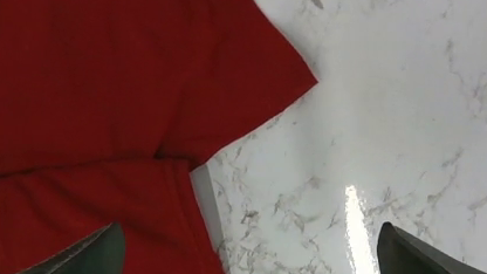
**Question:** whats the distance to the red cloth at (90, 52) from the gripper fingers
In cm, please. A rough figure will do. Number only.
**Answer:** 20

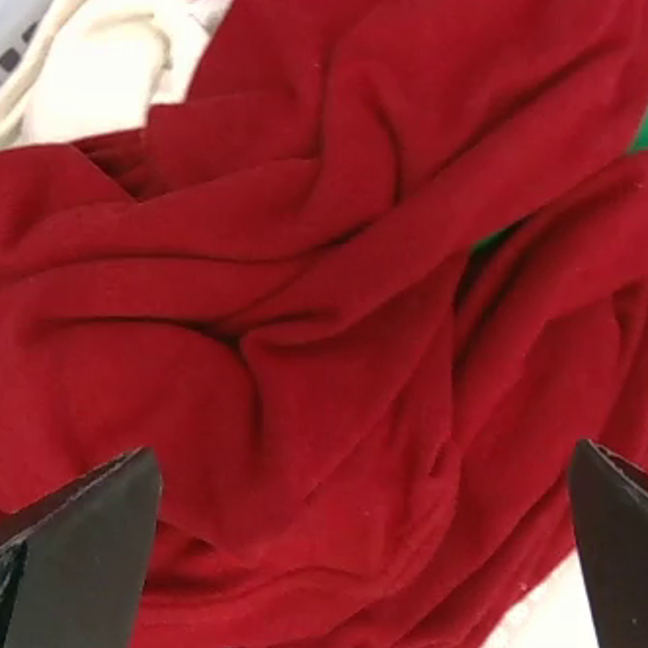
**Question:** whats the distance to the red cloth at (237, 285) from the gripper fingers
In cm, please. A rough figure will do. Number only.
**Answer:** 6

